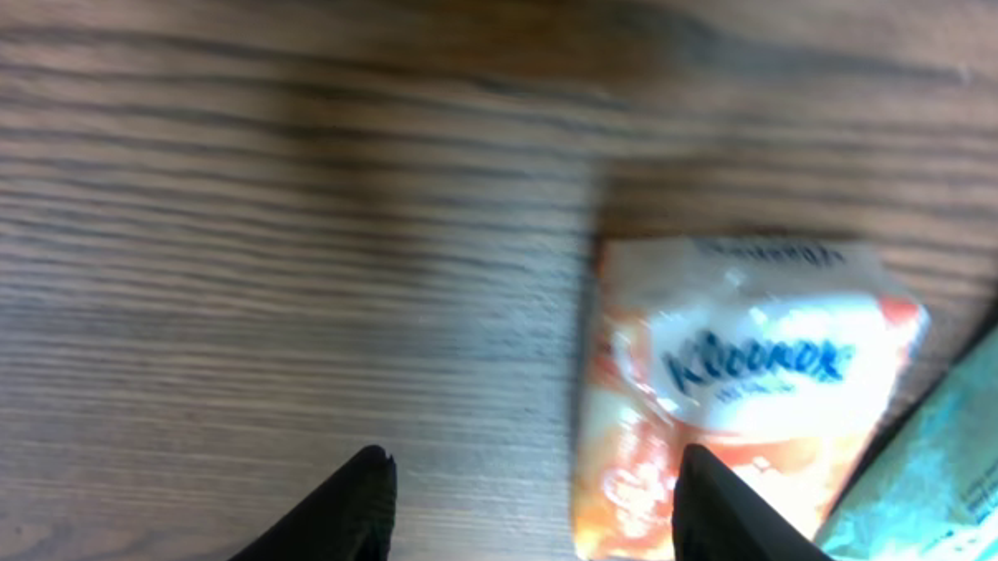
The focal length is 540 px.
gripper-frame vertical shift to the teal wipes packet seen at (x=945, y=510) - down: 2.3 centimetres
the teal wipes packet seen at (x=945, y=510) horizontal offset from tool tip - right: 9.2 centimetres
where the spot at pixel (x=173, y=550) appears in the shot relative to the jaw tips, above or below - below
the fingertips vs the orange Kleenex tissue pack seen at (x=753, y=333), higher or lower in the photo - lower
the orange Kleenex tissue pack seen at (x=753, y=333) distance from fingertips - 4.6 centimetres
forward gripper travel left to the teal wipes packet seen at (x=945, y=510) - 1.2 centimetres
